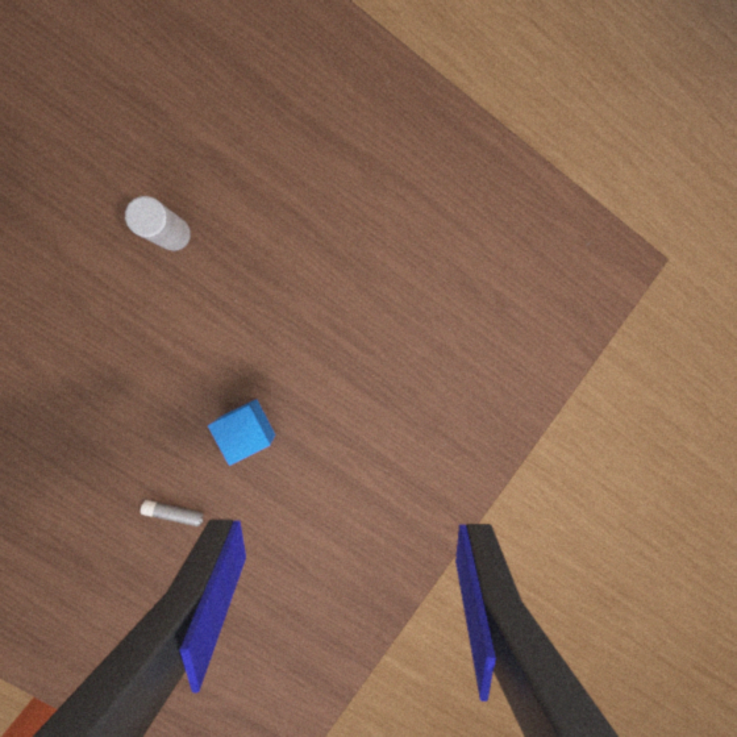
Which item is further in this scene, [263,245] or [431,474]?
[431,474]

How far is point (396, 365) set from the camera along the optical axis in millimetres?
352

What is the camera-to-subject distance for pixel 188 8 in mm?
319

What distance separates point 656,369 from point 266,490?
1178 mm

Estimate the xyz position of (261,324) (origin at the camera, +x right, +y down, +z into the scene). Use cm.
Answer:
(-8.2, -3.4, 34.2)

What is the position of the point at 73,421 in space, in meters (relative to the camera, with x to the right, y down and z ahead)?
(-0.222, 0.040, 0.336)

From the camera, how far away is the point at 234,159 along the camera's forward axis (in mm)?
330

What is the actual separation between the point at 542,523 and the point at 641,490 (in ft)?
0.931

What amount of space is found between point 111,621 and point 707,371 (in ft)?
4.584

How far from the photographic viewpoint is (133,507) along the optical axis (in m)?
0.345

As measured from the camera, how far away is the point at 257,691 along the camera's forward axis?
365 mm

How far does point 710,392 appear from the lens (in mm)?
1194

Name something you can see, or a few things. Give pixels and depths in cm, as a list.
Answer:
- cube (242, 432): 31.5 cm
- battery (171, 513): 33.8 cm
- cylinder (157, 224): 28.1 cm

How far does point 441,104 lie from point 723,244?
120.2 centimetres

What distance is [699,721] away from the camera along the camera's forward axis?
1274 mm

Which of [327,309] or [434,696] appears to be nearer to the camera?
[327,309]

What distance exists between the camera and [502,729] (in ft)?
4.023
